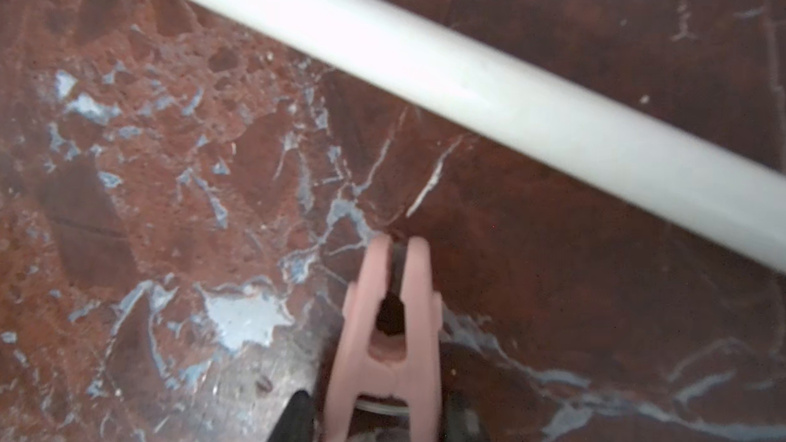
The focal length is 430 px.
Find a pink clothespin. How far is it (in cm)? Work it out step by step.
Location: (386, 366)
Opposite edges: (328, 388), (440, 391)
Span in pixels = √((440 - 328)² + (391 - 388)²) = 112 px
Actual span ≈ 2.3 cm
Depth = focal length · actual span / span in pixels = 430 · 2.3 / 112 = 8.8 cm
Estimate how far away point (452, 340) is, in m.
0.10
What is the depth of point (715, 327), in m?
0.09
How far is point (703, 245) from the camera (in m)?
0.09
